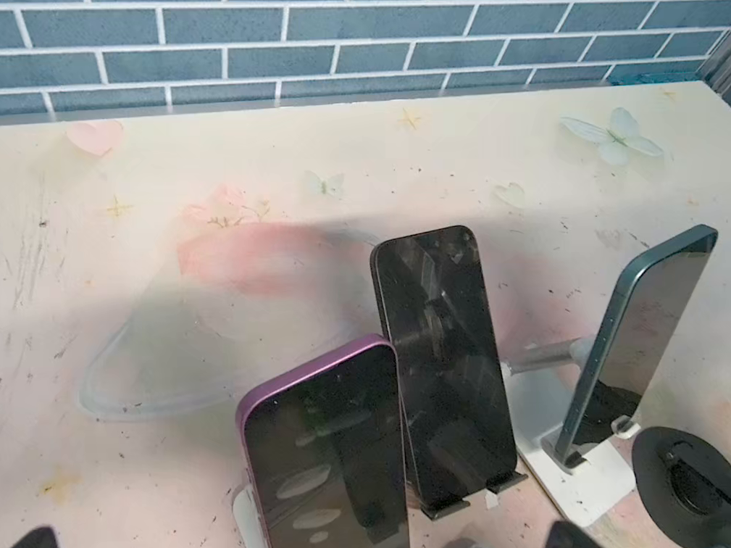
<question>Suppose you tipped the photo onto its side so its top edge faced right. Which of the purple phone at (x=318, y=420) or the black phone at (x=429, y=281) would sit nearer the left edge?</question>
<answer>the purple phone</answer>
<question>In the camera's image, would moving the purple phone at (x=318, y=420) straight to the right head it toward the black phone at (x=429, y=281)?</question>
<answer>yes</answer>
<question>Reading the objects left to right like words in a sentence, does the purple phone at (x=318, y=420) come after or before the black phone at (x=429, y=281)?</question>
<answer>before</answer>
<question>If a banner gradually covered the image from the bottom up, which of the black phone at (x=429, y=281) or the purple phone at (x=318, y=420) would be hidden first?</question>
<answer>the purple phone</answer>
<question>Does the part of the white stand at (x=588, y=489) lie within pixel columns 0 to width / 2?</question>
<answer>no</answer>
